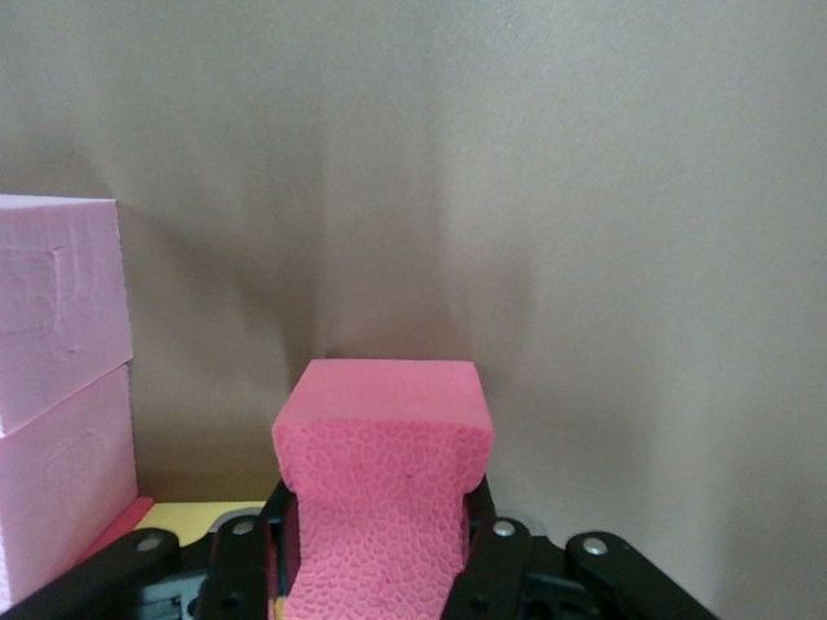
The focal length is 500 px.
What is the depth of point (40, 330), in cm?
14.2
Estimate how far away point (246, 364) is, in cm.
18.8
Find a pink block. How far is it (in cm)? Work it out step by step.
Position in the image: (383, 439)
Opposite edges: (292, 490), (471, 490)
Span in pixels = 471 - 292 = 179 px
True span ≈ 4.8 cm
Distance from the camera = focal length × true span / span in pixels = 500 × 4.8 / 179 = 13.4 cm
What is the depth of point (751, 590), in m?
0.21
